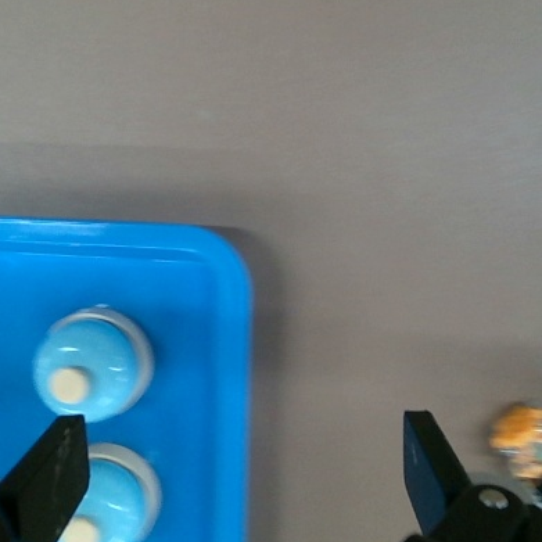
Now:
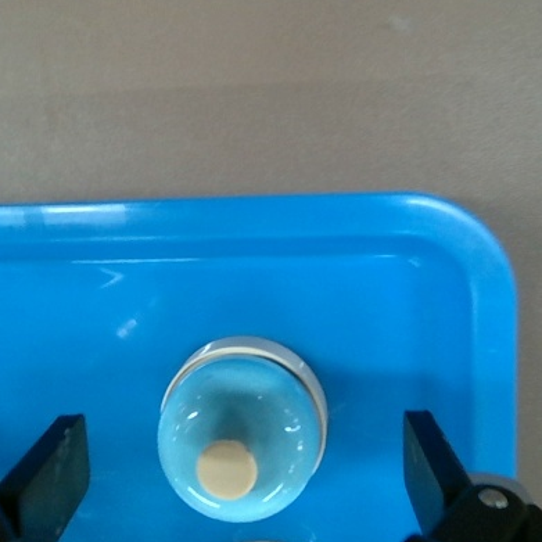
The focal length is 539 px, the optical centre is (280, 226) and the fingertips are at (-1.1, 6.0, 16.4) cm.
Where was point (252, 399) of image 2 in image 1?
[92, 345]
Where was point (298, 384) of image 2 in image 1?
[124, 338]
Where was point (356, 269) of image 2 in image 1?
[169, 269]
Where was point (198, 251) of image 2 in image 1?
[76, 252]
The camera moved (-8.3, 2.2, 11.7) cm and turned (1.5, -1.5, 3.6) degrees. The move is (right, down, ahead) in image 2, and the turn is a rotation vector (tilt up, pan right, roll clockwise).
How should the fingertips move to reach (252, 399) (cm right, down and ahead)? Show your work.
Match in image 1: (92, 345)
Lens distortion: small
With the camera's turn undone = (92, 345) rotated by (-1.5, 1.5, -3.6) degrees = (115, 370)
Parallax in x = 115 − 252 = -137 px
Pixels from centre = 115 − 280 = -165 px
Depth = (focal length × move right − pixels from centre × move ahead) / parallax = (539 × (-8.3) − (-165) × 11.7) / (-137) = (-4473.7 − (-1930.5)) / (-137) = -2543.2 / (-137) = 18.6 cm
Right of the camera = (x − centre x) × depth / focal length = (252 − 280) × 18.6 / 539 = -1.0 cm
Down from the camera = (y − centre y) × depth / focal length = (399 − 226) × 18.6 / 539 = 6.0 cm
From the fingertips = (right, down, depth) − fingertips = (-1.0, 6.0, 18.6) − (-1.1, 6.0, 16.4) = (0.1, 0.0, 2.2) cm
If I closed now, would that point be between the fingertips? no
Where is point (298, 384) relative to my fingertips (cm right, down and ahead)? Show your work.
Match in image 1: (124, 338)
Lens distortion: small
With the camera's turn undone = (124, 338) rotated by (-1.5, 1.5, -3.6) degrees = (146, 361)
Parallax in x = 146 − 298 = -152 px
Pixels from centre = 146 − 280 = -134 px
Depth = (focal length × move right − pixels from centre × move ahead) / parallax = (539 × (-8.3) − (-134) × 11.7) / (-152) = (-4473.7 − (-1567.8)) / (-152) = -2905.9 / (-152) = 19.1 cm
Right of the camera = (x − centre x) × depth / focal length = (298 − 280) × 19.1 / 539 = 0.6 cm
Down from the camera = (y − centre y) × depth / focal length = (384 − 226) × 19.1 / 539 = 5.6 cm
From the fingertips = (right, down, depth) − fingertips = (0.6, 5.6, 19.1) − (-1.1, 6.0, 16.4) = (1.7, -0.4, 2.7) cm
If I closed now, would that point be between the fingertips? no
